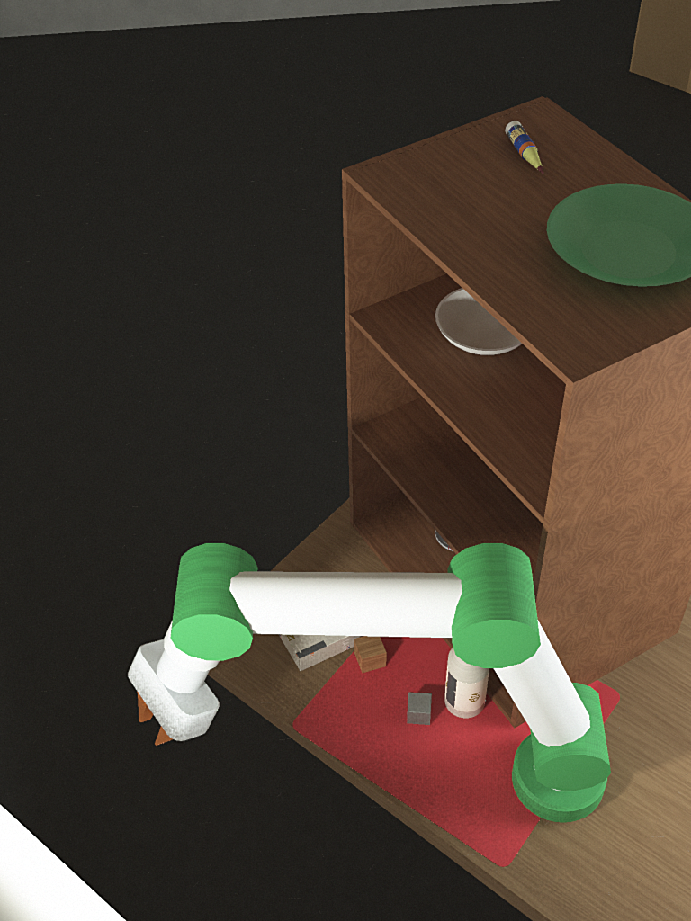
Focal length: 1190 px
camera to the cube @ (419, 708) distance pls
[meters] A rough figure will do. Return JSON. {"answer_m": 1.4}
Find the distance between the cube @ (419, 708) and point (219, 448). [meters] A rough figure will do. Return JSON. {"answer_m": 1.4}
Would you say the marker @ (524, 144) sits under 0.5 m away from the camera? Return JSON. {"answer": false}
